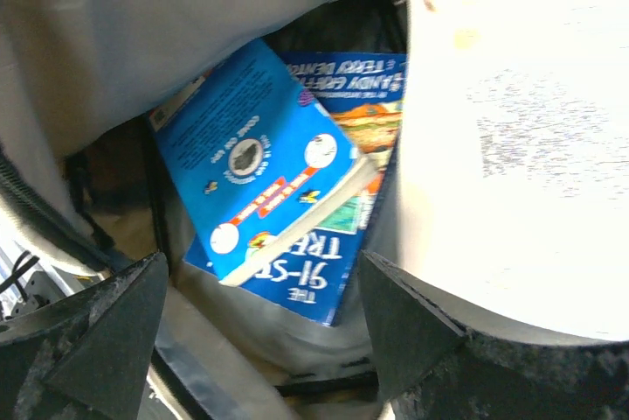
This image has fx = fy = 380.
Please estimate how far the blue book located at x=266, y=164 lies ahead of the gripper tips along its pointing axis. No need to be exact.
12 cm
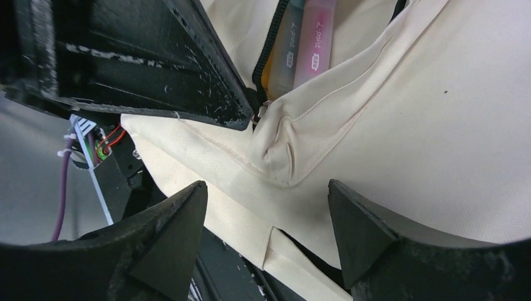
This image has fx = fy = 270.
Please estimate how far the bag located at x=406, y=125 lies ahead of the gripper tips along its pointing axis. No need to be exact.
3 cm
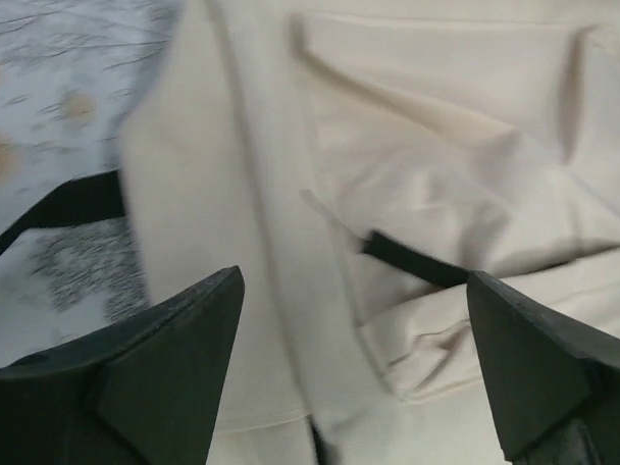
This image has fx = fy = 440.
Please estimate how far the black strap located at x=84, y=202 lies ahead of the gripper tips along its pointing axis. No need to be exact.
6 cm
